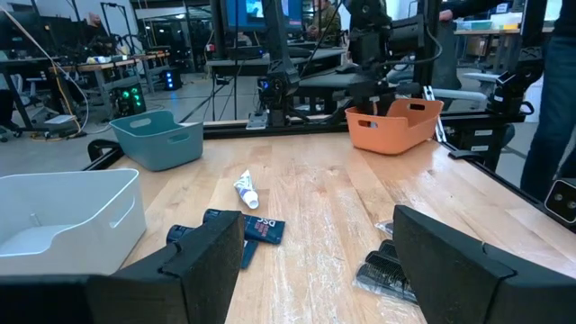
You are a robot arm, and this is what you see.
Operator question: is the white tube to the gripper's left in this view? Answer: yes
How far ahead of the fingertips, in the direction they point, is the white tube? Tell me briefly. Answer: Around 328 mm forward.
